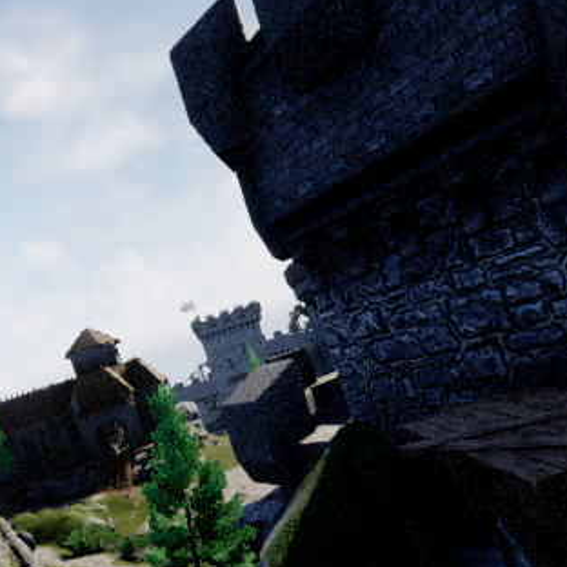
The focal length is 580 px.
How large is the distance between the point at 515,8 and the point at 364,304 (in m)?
4.24

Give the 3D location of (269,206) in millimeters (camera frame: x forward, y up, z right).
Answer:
(9655, 1150, -253)

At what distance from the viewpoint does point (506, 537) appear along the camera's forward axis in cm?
708

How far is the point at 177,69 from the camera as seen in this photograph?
9795 mm

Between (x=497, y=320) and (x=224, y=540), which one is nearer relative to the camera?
(x=497, y=320)

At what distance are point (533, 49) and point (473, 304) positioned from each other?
2.91 metres

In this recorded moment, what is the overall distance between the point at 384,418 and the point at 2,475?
59076 millimetres

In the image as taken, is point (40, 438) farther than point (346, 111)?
Yes

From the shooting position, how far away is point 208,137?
382 inches

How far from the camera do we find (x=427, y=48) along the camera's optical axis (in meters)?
7.04

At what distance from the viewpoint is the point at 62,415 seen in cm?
6063

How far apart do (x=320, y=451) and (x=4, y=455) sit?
6026 centimetres

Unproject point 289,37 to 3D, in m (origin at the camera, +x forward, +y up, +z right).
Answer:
(7.96, 3.01, 0.04)

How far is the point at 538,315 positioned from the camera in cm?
705

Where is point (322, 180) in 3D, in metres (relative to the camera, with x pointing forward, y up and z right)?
(8.66, 1.37, 0.52)

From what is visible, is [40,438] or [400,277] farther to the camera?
[40,438]

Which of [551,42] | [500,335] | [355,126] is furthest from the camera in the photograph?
[355,126]

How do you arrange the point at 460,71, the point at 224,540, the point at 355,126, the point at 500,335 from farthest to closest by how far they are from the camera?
the point at 224,540, the point at 355,126, the point at 500,335, the point at 460,71

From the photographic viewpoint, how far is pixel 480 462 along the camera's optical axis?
4.93 meters

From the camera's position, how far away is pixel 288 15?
7.85m

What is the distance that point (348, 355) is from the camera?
9617mm

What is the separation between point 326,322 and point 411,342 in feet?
5.76

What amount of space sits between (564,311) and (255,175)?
512cm
